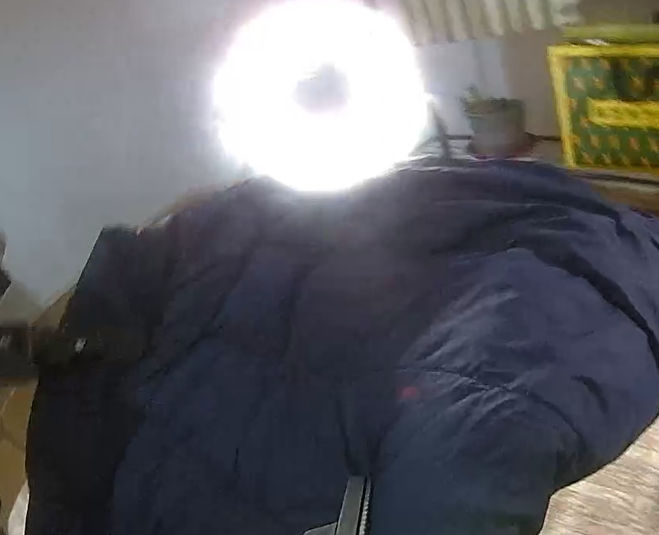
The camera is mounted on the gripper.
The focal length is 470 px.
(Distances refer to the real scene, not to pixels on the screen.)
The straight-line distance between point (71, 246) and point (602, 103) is 260 cm.
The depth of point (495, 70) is 110 cm.
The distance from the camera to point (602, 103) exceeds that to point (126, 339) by 56 cm.
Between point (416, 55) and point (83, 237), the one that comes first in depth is point (416, 55).
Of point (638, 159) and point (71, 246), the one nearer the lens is point (638, 159).
